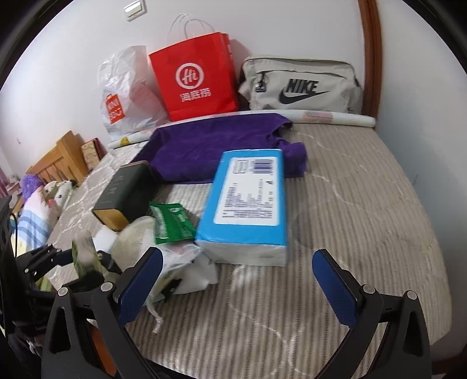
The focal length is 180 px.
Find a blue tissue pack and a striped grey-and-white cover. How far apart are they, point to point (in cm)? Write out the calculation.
Blue tissue pack: pixel (242, 228), depth ≈ 17.2 cm
Striped grey-and-white cover: pixel (266, 321), depth ≈ 15.7 cm
Difference in the image plane ≈ 10.6 cm
Depth difference = 17.2 − 15.7 = 1.5 cm
Straight-line distance = √(difference in the image plane² + depth difference²) = √(10.6² + 1.5²) = 10.7 cm
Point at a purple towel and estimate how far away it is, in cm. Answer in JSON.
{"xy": [182, 153], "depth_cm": 39.9}
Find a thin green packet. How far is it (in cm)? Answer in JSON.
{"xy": [172, 225], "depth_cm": 21.3}
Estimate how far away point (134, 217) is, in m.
0.26
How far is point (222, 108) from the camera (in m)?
0.50
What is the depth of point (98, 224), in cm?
29.5
